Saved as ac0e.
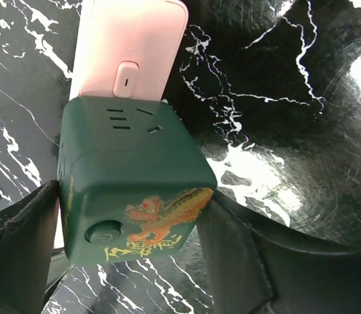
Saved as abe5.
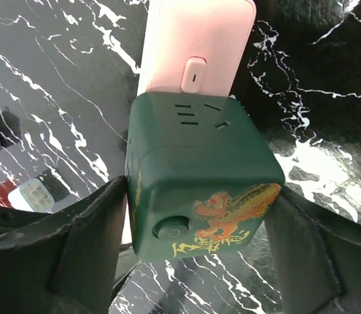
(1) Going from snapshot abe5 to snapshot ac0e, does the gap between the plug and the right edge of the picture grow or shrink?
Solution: grow
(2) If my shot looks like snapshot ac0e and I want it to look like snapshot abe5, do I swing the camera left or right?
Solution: left
